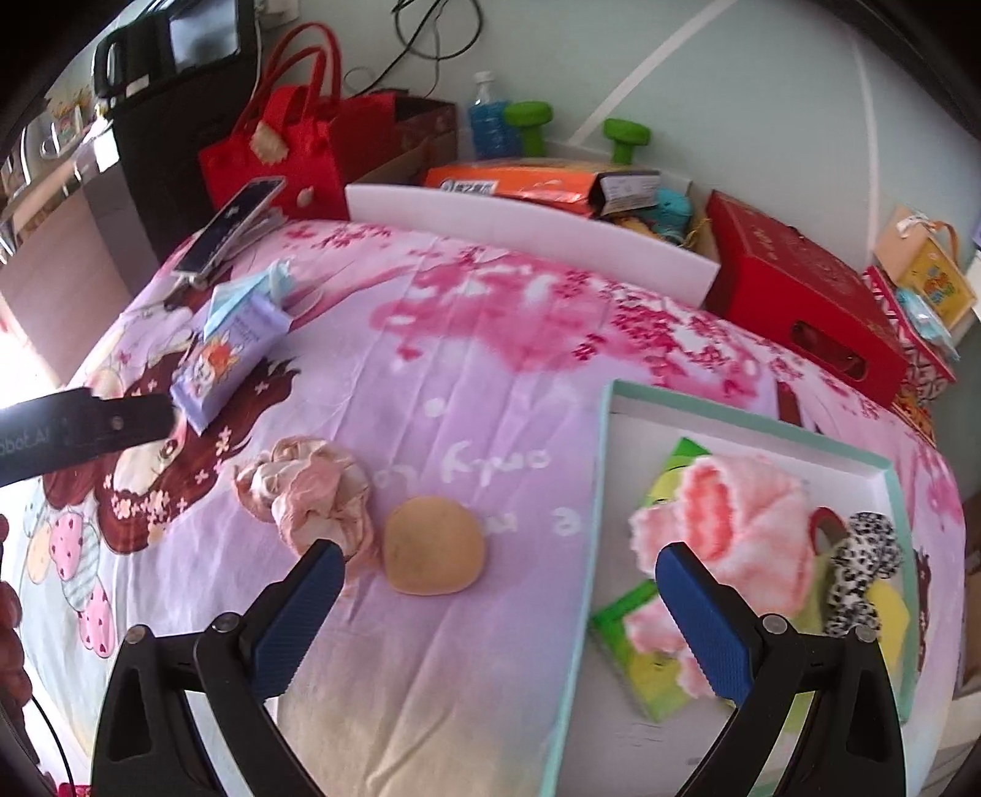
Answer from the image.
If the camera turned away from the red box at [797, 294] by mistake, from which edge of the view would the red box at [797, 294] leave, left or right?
right

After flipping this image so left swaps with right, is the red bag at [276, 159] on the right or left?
right

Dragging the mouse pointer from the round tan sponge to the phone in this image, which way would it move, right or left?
left

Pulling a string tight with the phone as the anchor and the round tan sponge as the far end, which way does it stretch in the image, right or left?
right

